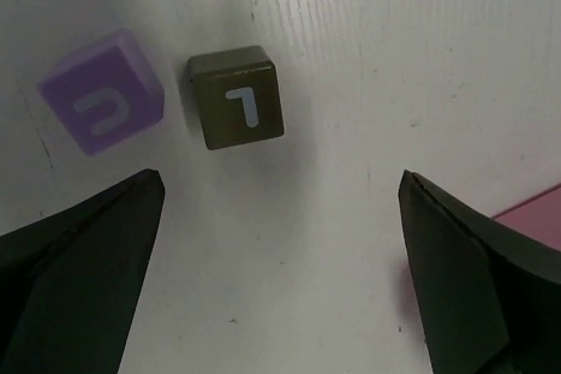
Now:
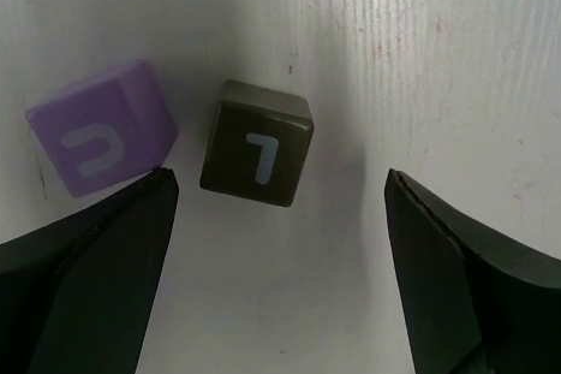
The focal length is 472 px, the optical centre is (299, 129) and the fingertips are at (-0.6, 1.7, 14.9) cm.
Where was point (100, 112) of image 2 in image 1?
[104, 78]
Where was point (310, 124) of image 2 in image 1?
[271, 64]
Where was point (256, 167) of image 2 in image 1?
[244, 115]
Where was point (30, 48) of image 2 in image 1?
[16, 31]
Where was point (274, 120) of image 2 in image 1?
[242, 74]
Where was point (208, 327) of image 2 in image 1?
[217, 256]
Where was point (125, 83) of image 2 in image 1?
[123, 49]
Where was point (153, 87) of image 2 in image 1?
[139, 52]
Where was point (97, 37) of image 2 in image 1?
[79, 14]
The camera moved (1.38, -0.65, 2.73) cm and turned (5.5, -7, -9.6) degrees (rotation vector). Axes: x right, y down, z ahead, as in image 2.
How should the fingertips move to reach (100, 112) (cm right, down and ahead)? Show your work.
Same point in image 1: (104, 78)
Lens distortion: small
With the camera's turn undone = (104, 78) rotated by (-5.5, 7, 9.6) degrees = (177, 99)
Parallax in x = 177 - 100 = 77 px
Pixels from centre = 177 - 299 = -122 px
Depth = (focal length · move right - pixels from centre · move ahead) / parallax = (472 · 1.38 - (-122) · 2.73) / 77 = (651.36 - (-333.06)) / 77 = 984.42 / 77 = 12.8 cm
Right of the camera = (x - centre x) · depth / focal length = (100 - 299) · 12.8 / 472 = -5.4 cm
Down from the camera = (y - centre y) · depth / focal length = (112 - 129) · 12.8 / 472 = -0.5 cm
Offset = (right, down, depth) - fingertips = (-5.4, -0.5, 12.8) - (-0.6, 1.7, 14.9) = (-4.8, -2.2, -2.1) cm
Between the fingers? no
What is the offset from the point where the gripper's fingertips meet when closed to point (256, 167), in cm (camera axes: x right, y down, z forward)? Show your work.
Same point in image 1: (244, 115)
Lens distortion: small
With the camera's turn undone = (244, 115) rotated by (-5.5, 7, 9.6) degrees = (301, 156)
Parallax in x = 301 - 256 = 45 px
Pixels from centre = 301 - 299 = 2 px
Depth = (focal length · move right - pixels from centre · move ahead) / parallax = (472 · 1.38 - 2 · 2.73) / 45 = (651.36 - 5.46) / 45 = 645.9 / 45 = 14.4 cm
Right of the camera = (x - centre x) · depth / focal length = (256 - 299) · 14.4 / 472 = -1.3 cm
Down from the camera = (y - centre y) · depth / focal length = (167 - 129) · 14.4 / 472 = 1.2 cm
Offset = (right, down, depth) - fingertips = (-1.3, 1.2, 14.4) - (-0.6, 1.7, 14.9) = (-0.7, -0.5, -0.5) cm
Between the fingers? yes
